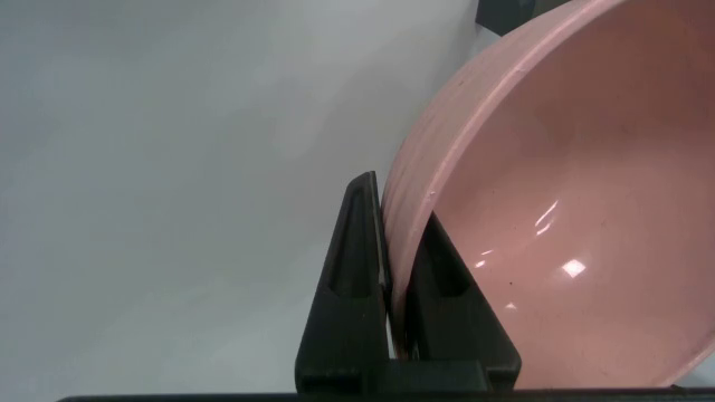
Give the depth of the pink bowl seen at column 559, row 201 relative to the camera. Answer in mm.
153mm.
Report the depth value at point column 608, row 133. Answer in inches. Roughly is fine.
5in.
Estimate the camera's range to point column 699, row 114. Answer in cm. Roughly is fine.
12cm.
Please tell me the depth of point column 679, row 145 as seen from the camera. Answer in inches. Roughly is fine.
5in.
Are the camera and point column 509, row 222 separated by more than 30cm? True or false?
False.
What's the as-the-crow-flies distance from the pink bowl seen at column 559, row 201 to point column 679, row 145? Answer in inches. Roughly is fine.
2in.
